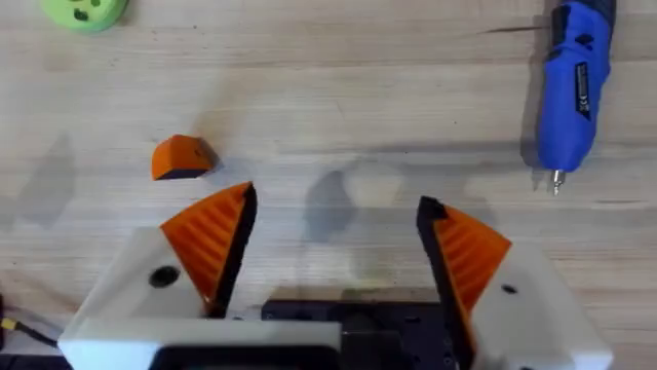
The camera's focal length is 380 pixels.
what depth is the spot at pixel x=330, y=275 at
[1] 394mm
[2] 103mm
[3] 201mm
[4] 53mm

[1] 394mm

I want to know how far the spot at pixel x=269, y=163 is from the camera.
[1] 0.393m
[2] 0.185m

[1] 0.393m

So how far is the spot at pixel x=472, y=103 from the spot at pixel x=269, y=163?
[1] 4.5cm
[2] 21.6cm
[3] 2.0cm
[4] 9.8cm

[2] 21.6cm

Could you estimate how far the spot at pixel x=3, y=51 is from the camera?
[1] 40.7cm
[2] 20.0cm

[1] 40.7cm

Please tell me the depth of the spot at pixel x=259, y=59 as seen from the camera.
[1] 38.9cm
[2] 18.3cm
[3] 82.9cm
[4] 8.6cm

[1] 38.9cm

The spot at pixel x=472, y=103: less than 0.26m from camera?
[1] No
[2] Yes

[1] No

